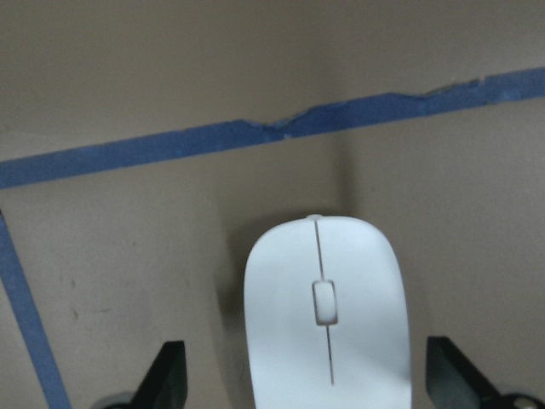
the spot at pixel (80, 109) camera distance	5.6 in.
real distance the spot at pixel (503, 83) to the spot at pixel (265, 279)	4.3 in.
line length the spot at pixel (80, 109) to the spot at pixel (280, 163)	2.9 in.
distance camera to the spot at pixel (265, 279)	5.5 in.
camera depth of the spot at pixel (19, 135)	5.7 in.
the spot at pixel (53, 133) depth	5.7 in.
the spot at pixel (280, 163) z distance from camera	5.8 in.
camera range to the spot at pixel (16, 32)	5.4 in.
